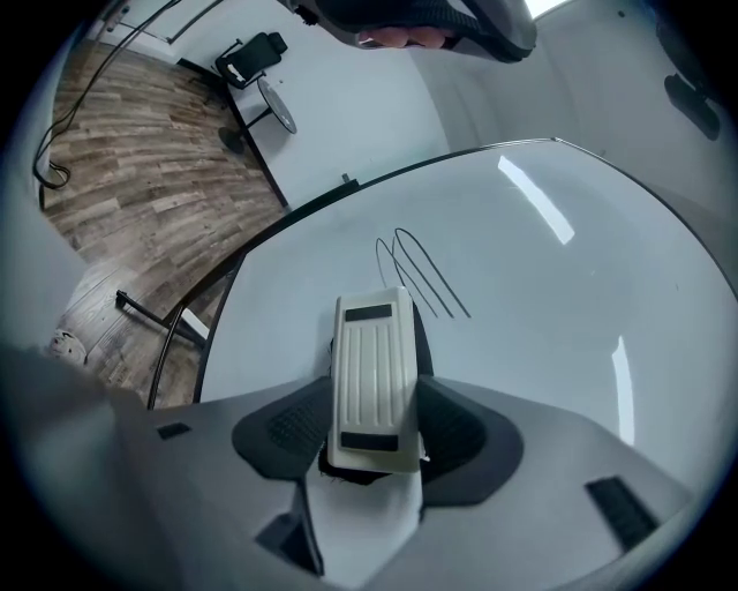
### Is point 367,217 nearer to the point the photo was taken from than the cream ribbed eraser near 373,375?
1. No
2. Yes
1.

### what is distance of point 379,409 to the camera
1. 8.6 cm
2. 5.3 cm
1.

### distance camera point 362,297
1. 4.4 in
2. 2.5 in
1.

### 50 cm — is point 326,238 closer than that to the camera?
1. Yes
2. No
1.

